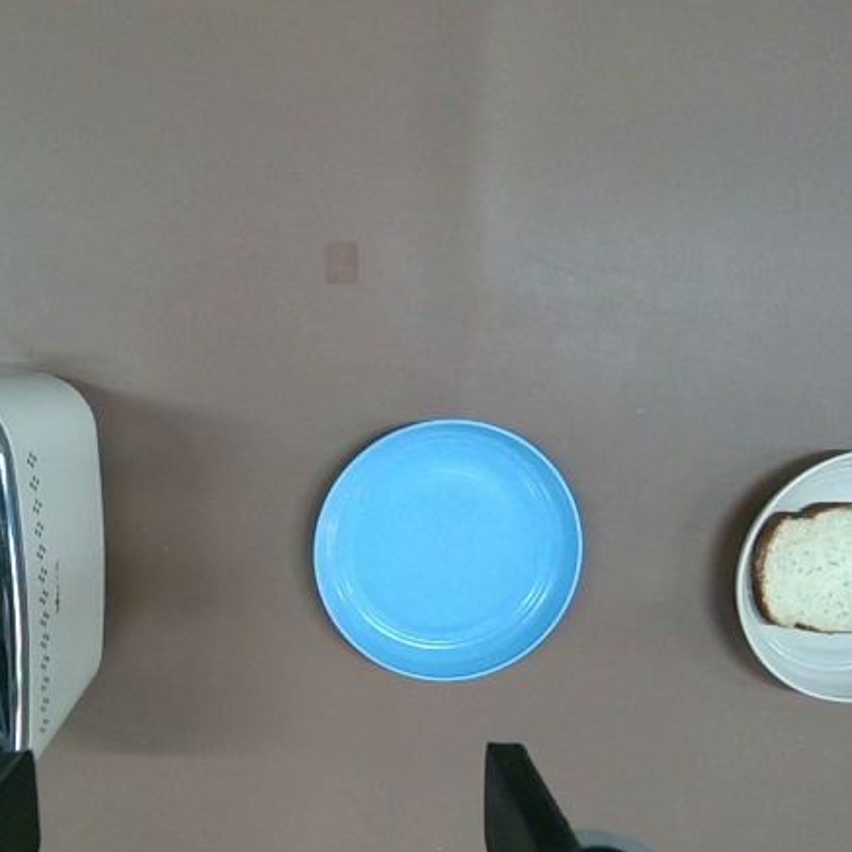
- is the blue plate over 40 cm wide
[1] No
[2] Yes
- 1
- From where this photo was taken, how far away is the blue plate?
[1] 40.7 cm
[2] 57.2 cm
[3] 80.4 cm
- 2
